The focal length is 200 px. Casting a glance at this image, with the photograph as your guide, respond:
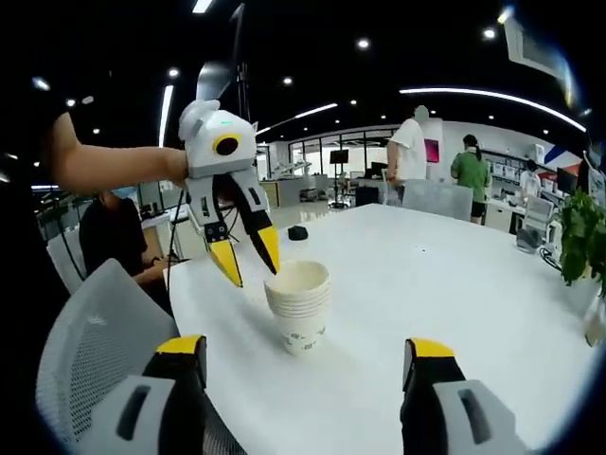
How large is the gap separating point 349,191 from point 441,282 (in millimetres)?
4723

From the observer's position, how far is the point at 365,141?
476.4cm

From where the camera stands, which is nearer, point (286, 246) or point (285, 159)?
point (286, 246)

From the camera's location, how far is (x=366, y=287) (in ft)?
1.240

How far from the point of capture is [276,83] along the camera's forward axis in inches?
111.06

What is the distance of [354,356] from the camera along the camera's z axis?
0.746 feet

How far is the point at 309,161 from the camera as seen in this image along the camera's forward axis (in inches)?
213.21

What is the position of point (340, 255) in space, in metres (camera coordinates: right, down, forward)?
(0.098, 0.033, 0.531)

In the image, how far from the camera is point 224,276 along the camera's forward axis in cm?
45.3

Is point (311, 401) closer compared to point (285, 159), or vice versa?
point (311, 401)

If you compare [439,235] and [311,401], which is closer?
[311,401]

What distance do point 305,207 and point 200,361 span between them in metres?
4.772

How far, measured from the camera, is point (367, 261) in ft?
1.608

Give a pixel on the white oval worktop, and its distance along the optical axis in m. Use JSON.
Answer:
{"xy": [454, 293], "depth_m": 0.316}

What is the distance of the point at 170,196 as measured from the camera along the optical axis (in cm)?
476.3

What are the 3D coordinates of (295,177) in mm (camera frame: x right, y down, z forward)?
(-208, -1661, 4889)

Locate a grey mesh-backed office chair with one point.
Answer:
(80, 351)

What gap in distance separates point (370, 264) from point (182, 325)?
1.413ft

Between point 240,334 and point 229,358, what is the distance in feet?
0.169

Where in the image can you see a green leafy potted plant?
(579, 245)
